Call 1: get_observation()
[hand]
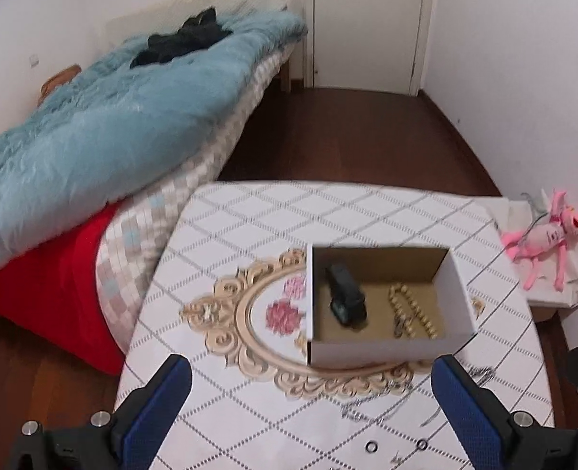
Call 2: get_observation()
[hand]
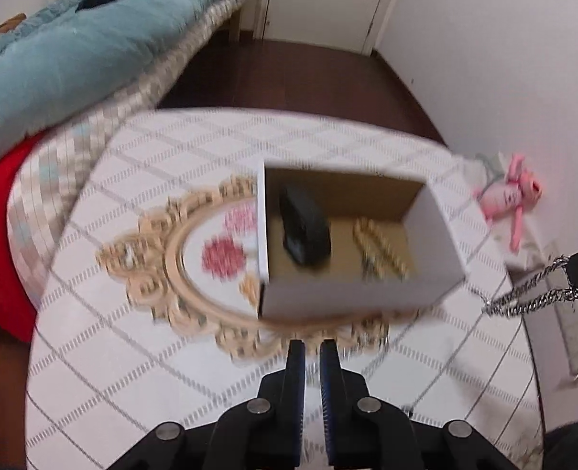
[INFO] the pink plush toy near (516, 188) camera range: 0.683 m
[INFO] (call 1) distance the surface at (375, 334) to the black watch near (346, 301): 0.060 m
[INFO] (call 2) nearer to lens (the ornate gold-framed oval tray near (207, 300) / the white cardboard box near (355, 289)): the white cardboard box
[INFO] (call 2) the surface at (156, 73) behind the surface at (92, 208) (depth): 0.216 m
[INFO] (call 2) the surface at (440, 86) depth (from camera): 1.179 m
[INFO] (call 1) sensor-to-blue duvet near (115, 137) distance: 0.420 m
